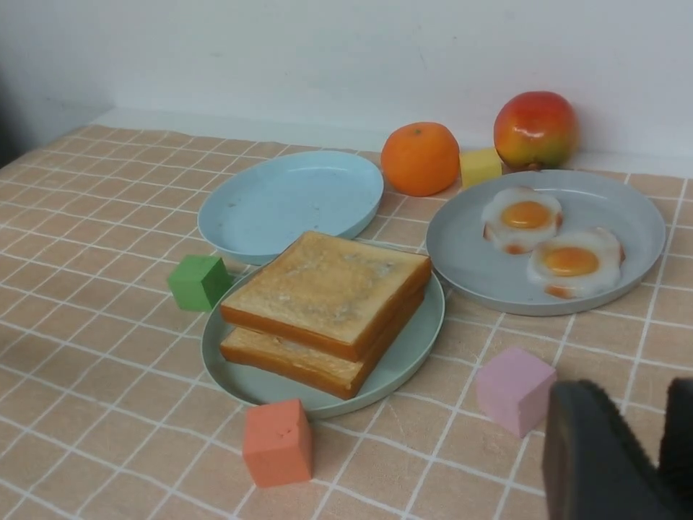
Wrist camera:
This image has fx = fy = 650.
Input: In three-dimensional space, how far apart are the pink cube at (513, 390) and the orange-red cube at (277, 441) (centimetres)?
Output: 14.6 centimetres.
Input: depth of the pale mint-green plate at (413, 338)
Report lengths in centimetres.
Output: 48.8 centimetres.
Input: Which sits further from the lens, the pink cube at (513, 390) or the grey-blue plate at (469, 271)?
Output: The grey-blue plate.
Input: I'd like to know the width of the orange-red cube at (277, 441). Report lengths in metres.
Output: 0.044 metres.
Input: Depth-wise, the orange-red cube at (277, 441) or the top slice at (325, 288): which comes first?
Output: The orange-red cube.
